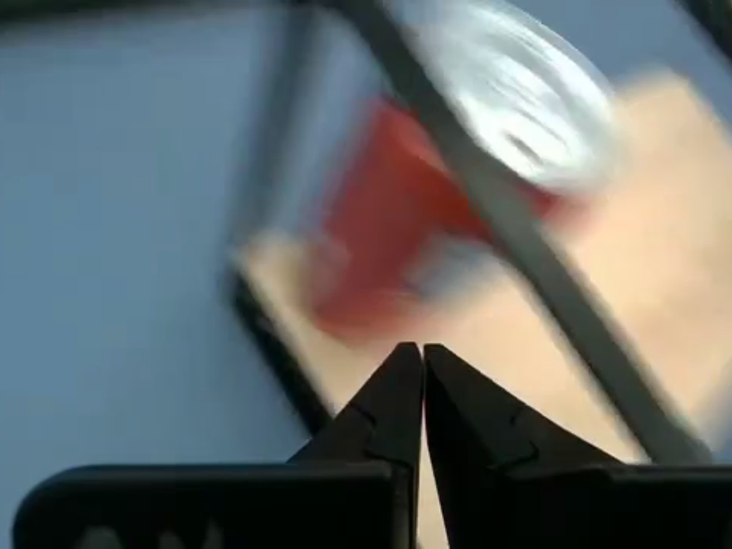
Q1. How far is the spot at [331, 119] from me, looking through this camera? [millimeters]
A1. 302

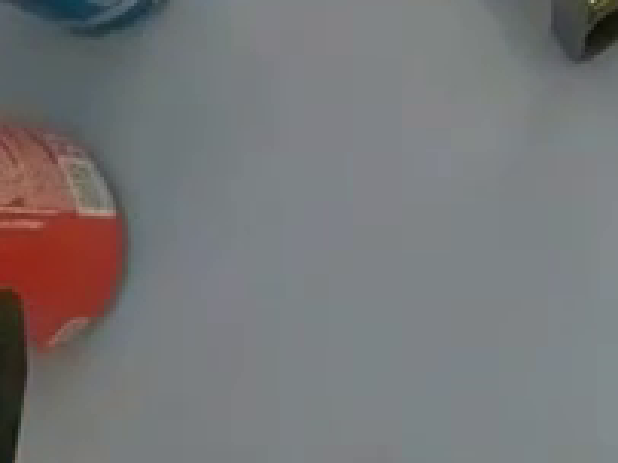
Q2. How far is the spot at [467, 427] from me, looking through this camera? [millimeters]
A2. 246

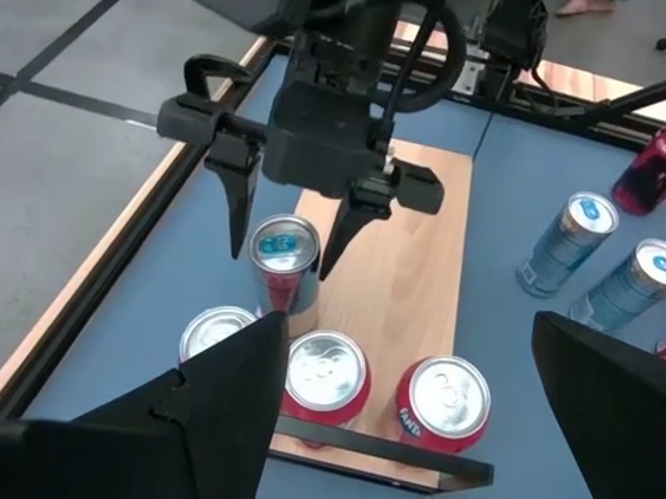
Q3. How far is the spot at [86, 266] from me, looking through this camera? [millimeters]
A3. 493

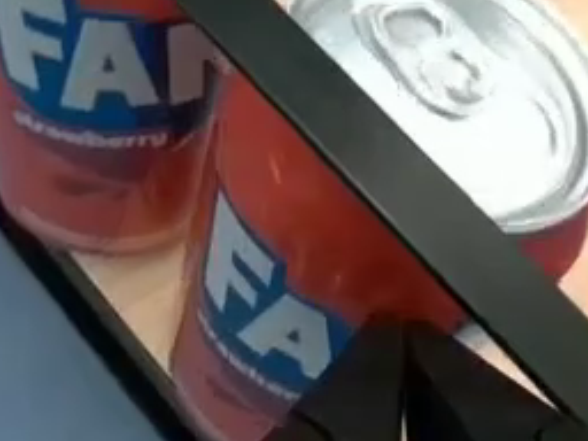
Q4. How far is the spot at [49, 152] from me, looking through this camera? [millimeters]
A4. 167

